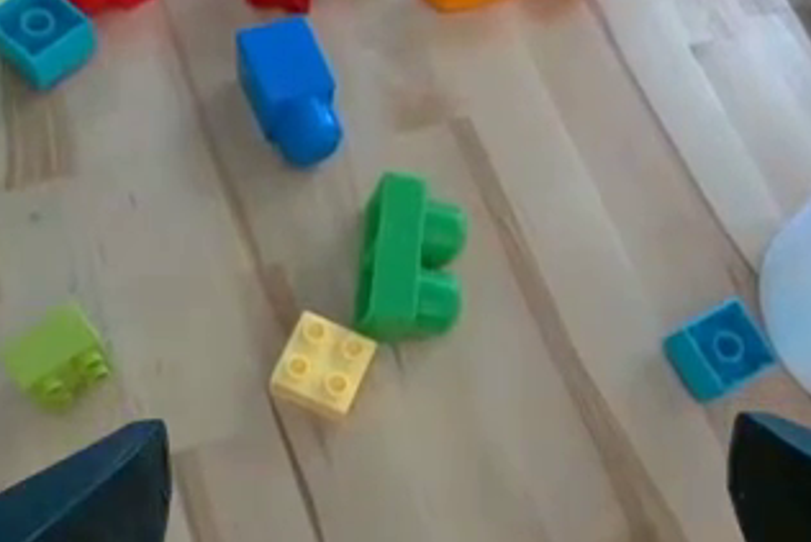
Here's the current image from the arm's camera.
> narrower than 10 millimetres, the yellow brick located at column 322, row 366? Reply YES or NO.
NO
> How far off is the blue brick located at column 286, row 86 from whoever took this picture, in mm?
352
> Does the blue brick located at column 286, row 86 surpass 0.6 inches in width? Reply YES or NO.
YES
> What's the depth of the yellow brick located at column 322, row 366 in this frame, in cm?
32.3
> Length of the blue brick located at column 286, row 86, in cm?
6.4
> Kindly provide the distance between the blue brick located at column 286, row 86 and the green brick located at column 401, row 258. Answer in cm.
9.0
